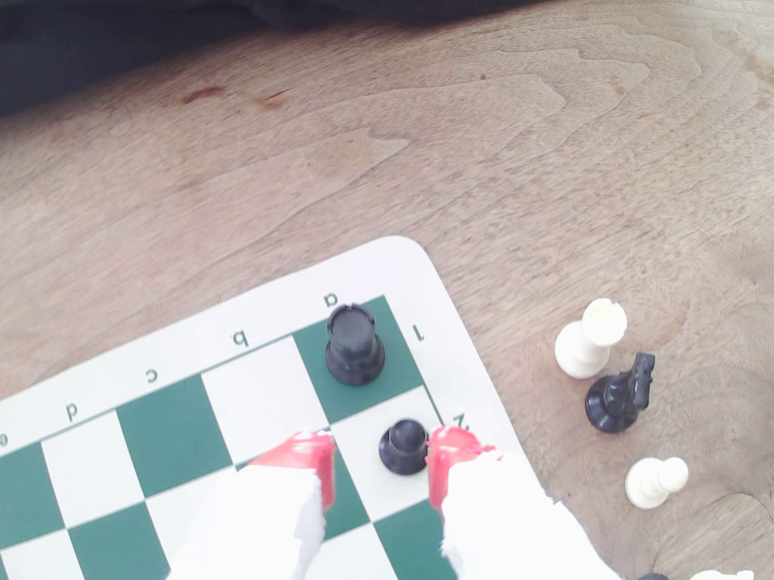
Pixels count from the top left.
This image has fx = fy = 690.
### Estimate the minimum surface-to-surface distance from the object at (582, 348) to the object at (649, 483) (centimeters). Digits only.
3.8

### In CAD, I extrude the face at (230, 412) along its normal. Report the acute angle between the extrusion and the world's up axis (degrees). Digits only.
1

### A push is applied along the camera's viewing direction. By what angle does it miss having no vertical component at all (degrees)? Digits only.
68

